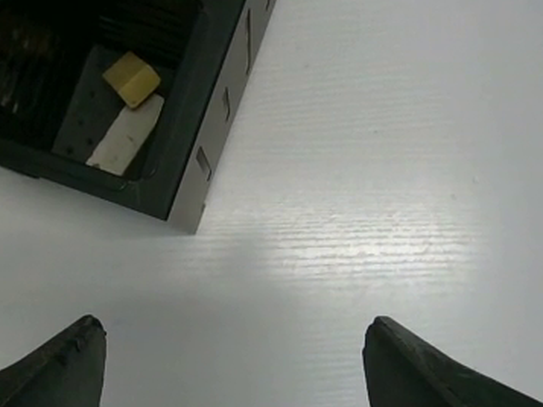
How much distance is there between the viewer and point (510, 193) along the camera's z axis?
1.194ft

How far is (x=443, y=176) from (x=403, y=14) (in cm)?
10.1

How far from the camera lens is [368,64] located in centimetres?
36.7

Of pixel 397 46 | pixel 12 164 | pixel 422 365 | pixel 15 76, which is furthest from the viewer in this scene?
pixel 397 46

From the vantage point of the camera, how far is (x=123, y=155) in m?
0.321

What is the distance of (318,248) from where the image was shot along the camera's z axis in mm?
356

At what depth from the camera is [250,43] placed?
0.980 ft

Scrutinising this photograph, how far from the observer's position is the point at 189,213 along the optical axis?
0.287 m

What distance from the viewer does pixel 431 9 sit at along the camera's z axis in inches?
14.66

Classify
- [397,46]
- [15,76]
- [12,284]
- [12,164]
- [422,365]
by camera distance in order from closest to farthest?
[422,365]
[12,164]
[15,76]
[12,284]
[397,46]

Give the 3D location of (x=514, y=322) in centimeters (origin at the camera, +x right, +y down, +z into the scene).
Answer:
(14.4, 7.1, 35.7)

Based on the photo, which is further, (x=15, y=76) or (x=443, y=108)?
(x=443, y=108)

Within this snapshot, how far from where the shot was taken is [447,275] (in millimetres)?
358

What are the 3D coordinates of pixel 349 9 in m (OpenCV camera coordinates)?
(0.046, -0.117, 0.370)

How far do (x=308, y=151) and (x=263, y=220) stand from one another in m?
0.049

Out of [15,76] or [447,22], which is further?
[447,22]

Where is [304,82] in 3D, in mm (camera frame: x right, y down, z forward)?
(20, -72, 365)

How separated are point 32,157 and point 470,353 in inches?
10.53

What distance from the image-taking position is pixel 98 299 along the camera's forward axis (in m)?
0.347

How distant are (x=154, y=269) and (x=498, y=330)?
0.678ft

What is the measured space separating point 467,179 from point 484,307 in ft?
0.251

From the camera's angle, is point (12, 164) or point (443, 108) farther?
point (443, 108)

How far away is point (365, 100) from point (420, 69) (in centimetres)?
3.9
